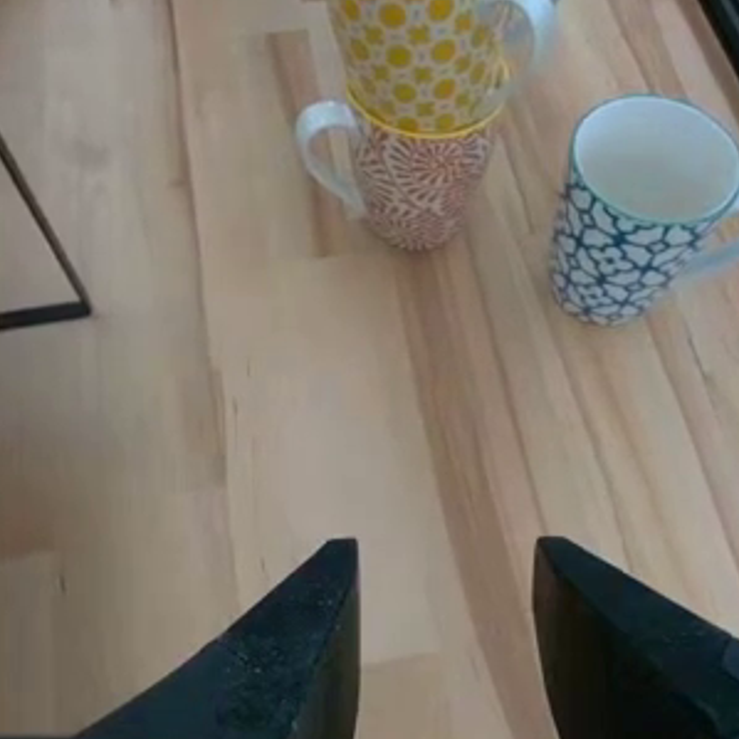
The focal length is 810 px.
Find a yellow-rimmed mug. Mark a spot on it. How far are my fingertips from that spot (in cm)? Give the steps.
Where the fingertips would meet: at (459, 572), depth ≈ 10.9 cm
Yellow-rimmed mug: at (416, 28), depth ≈ 34.8 cm
Ahead = object depth − fingertip depth = 34.8 − 10.9 = 23.9 cm
Right of the fingertips ≈ 0.5 cm
Down from the fingertips ≈ -19.4 cm
Distance = √(ahead² + right² + down²) = √(23.9² + 0.5² + (-19.4)²) = 30.8 cm
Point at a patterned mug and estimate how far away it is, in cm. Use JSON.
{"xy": [658, 189], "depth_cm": 41.7}
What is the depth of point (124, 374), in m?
0.460
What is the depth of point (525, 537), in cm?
42.6
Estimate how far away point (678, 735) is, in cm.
6.7
